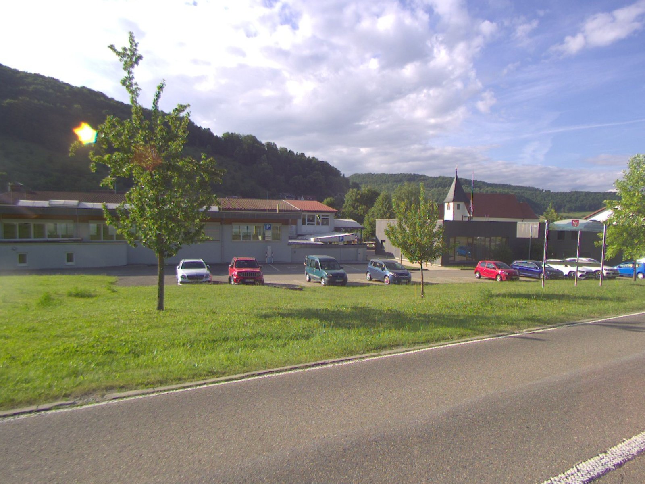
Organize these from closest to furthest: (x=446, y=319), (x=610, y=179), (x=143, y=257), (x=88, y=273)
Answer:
(x=446, y=319) < (x=88, y=273) < (x=610, y=179) < (x=143, y=257)

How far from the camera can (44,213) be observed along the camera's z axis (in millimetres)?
32424

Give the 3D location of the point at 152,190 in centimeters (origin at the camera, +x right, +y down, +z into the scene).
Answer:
(-458, -133, 1065)

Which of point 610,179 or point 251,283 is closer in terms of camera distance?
point 251,283

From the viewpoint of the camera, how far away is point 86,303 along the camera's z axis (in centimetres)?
1213

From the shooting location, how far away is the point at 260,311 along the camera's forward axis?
9934 millimetres

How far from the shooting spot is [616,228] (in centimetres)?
2677

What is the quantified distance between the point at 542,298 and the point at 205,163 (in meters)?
11.8

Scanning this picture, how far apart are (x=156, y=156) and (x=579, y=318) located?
11039 millimetres

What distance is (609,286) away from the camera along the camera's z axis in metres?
17.6

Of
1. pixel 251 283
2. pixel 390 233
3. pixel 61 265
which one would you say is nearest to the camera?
pixel 390 233

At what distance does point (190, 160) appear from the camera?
11866 mm

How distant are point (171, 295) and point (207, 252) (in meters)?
23.9

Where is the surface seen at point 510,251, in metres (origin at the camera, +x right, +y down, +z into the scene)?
(22.91, 1.09, 48.52)

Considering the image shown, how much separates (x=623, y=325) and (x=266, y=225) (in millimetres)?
33710

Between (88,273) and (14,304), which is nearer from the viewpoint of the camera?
(14,304)

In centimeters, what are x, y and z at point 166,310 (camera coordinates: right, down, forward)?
(-398, 168, 1007)

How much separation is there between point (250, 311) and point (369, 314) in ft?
9.56

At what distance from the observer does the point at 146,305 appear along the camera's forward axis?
11245mm

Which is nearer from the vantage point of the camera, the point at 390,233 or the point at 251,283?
the point at 390,233

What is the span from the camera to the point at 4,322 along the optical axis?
26.6 ft

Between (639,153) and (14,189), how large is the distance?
64.9m

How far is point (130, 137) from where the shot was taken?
10.4m
